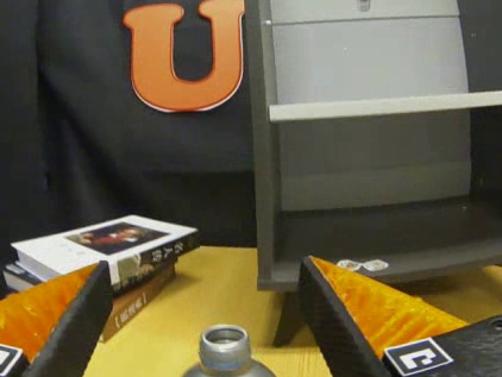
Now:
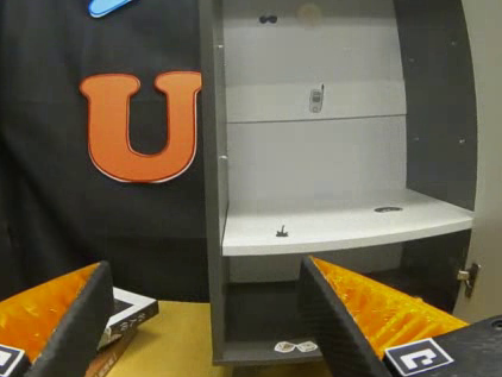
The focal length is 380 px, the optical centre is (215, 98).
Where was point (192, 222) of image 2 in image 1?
[238, 151]
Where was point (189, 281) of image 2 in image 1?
[232, 217]
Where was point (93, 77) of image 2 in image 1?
[136, 9]
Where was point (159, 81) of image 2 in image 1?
[203, 7]
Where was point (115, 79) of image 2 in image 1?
[159, 8]
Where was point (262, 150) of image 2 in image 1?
[311, 53]
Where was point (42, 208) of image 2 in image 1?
[82, 146]
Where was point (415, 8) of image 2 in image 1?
out of view
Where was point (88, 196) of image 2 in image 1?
[130, 129]
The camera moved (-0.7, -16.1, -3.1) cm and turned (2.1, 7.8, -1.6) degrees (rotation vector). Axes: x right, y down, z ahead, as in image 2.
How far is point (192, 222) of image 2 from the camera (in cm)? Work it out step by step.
In image 1: (238, 151)
Lens distortion: too large to triangulate
Depth by eye ≈ 80.3 cm
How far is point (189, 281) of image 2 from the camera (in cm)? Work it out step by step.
In image 1: (232, 217)
Lens distortion: too large to triangulate
Depth by eye ≈ 79.7 cm
